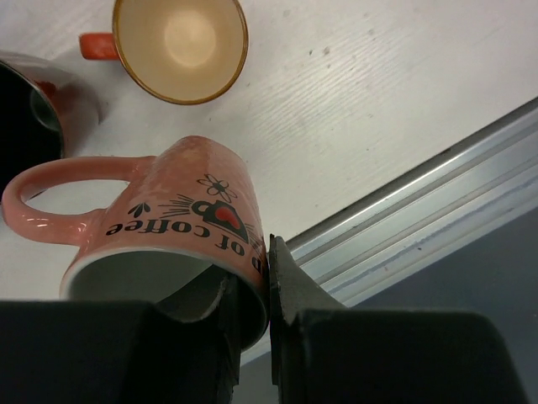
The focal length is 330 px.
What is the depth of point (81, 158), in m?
0.131
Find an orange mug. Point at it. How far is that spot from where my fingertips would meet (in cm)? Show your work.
Where the fingertips would meet: pixel (256, 259), depth ≈ 14.8 cm
Orange mug: pixel (181, 48), depth ≈ 20.2 cm
Ahead = object depth − fingertip depth = 20.2 − 14.8 = 5.4 cm
Right of the fingertips ≈ -4.9 cm
Down from the fingertips ≈ -12.1 cm
Distance = √(ahead² + right² + down²) = √(5.4² + (-4.9)² + (-12.1)²) = 14.1 cm
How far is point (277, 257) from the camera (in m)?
0.114
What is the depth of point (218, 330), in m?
0.073
